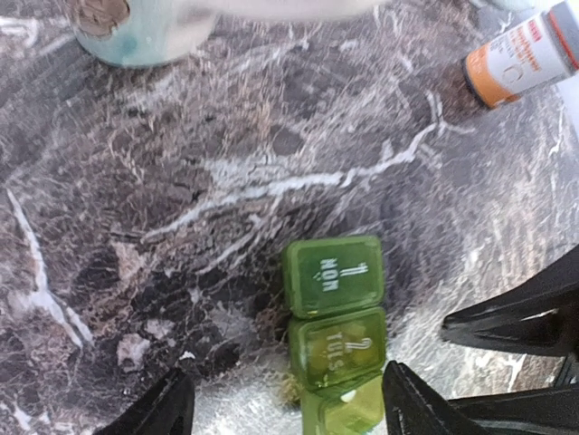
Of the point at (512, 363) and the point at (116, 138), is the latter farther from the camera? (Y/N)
N
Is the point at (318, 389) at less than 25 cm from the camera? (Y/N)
Y
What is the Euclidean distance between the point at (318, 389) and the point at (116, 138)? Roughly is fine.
Roughly 13 cm
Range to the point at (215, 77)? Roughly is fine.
Roughly 13 cm
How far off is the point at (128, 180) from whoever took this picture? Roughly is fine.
Roughly 11 cm
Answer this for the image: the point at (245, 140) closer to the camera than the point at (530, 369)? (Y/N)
Y
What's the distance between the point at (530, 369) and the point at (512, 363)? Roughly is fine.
Roughly 5 cm
